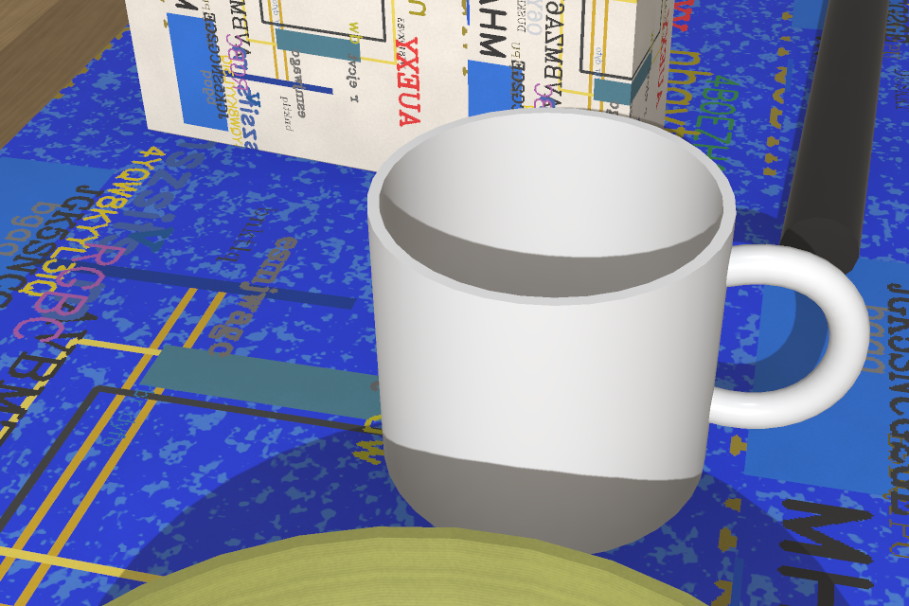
### How far away does the mug at [575, 373] sit from the point where this was shot?
[a] 30.6 cm [b] 48.6 cm
[a] 30.6 cm

### Point [57, 35] — depth?
[a] 238.1 cm [b] 384.8 cm
[a] 238.1 cm

### Measure how far the mug at [575, 373] and point [600, 317] are from each other.
[a] 5.2 cm [b] 2.9 cm [c] 1.6 cm
[c] 1.6 cm

### I need to know if point [665, 29] is closer than 92 cm to the camera.
[a] No [b] Yes
[b] Yes

### Could you tell me how far apart point [531, 231] and point [665, 29] really are?
[a] 22.7 cm [b] 12.5 cm
[b] 12.5 cm

### How far off is point [305, 152] from whoever took this picture?
[a] 50.2 cm [b] 35.1 cm [c] 24.6 cm
[a] 50.2 cm

### How far do you reckon point [465, 481] is from point [838, 28]?
[a] 65.4 cm [b] 43.7 cm [c] 97.8 cm [d] 29.2 cm
[d] 29.2 cm

